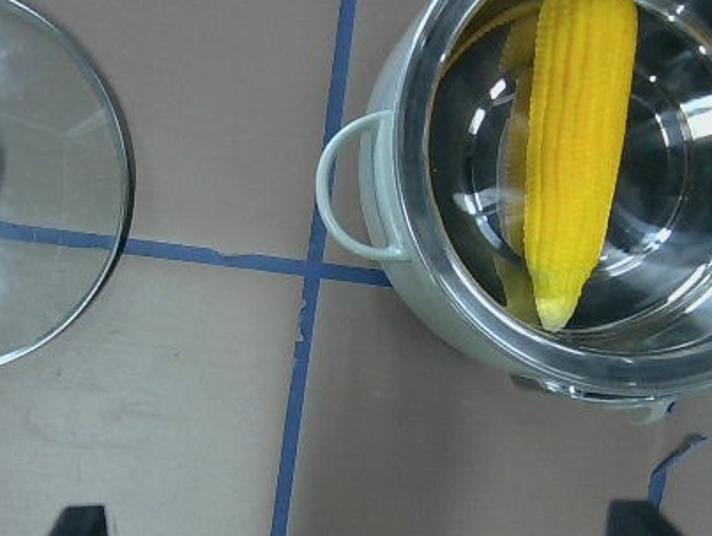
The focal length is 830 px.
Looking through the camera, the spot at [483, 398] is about 52.9 cm away.
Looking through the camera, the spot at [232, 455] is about 51.5 cm away.
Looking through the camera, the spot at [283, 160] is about 51.5 cm away.
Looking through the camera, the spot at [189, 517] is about 51.3 cm away.
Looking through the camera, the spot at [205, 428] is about 51.3 cm away.
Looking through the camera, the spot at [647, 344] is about 43.4 cm away.
